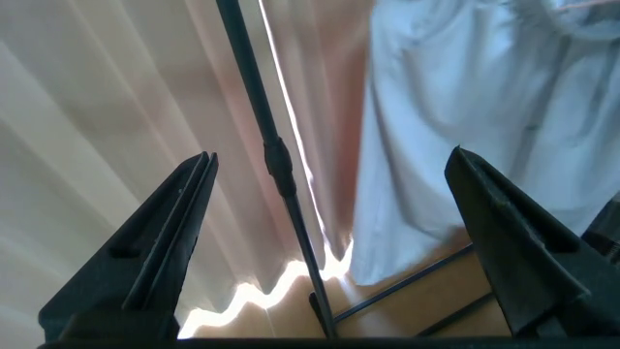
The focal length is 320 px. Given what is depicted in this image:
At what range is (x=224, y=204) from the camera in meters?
0.80

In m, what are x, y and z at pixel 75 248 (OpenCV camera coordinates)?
(-0.516, 0.164, 0.692)

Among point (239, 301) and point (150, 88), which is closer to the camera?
point (150, 88)

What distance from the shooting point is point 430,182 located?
1.899 feet

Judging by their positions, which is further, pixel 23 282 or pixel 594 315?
pixel 23 282

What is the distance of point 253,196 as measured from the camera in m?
0.83

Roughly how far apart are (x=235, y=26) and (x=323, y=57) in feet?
1.04

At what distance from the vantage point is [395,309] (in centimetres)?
102.9

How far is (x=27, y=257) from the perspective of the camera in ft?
2.17

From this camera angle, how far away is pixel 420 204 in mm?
618

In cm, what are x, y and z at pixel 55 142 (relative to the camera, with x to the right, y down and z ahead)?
(-45.0, -5.9, 55.6)

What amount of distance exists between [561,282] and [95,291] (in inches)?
6.34

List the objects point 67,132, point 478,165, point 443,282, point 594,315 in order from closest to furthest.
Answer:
point 594,315
point 478,165
point 67,132
point 443,282

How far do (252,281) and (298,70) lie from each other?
71.6 centimetres

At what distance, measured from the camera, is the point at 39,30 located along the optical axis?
17.87 inches

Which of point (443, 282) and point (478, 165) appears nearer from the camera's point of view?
point (478, 165)

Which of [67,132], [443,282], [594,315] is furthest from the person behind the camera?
[443,282]

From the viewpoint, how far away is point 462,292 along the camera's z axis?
1.03m

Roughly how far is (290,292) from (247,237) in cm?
34.6

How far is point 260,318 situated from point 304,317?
0.16 meters

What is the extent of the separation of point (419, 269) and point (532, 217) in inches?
41.44

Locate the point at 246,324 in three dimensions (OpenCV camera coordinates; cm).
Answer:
(-20.9, 51.5, 108.1)

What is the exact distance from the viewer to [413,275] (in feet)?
3.55
